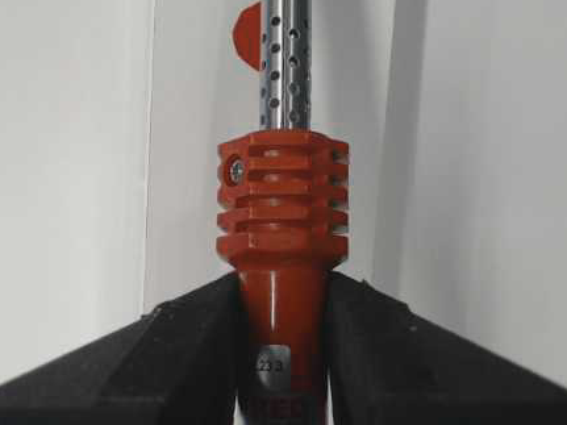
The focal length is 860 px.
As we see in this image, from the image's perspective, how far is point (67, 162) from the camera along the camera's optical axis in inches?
8.51

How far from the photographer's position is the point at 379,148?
21.7 cm

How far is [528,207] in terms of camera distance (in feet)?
0.79

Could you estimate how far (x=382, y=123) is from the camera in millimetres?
215

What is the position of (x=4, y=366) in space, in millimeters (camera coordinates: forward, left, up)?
(221, 73, -40)

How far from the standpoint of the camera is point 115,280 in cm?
22.2

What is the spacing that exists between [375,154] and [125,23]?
0.227 ft

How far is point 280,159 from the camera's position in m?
0.15

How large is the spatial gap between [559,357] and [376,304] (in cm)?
14.3

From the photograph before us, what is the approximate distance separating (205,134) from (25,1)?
0.05 metres

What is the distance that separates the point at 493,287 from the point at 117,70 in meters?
0.12

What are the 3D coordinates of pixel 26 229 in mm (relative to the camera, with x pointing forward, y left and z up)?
(218, 65, -4)

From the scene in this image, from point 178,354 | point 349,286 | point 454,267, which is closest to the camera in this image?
point 178,354

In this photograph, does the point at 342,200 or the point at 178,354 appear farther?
the point at 342,200

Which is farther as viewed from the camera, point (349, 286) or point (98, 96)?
point (98, 96)

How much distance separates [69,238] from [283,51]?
3.57 inches

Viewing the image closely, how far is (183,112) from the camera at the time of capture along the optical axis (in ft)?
0.66

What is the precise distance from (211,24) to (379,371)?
12.6 centimetres

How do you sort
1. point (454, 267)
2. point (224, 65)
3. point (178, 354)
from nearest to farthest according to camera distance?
point (178, 354) → point (224, 65) → point (454, 267)

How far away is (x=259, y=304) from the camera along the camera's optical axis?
14.8 cm

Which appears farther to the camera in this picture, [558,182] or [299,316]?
[558,182]

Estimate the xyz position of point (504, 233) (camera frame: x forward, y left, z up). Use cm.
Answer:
(24.0, -6.2, -0.6)

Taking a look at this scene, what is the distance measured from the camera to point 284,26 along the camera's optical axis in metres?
0.16
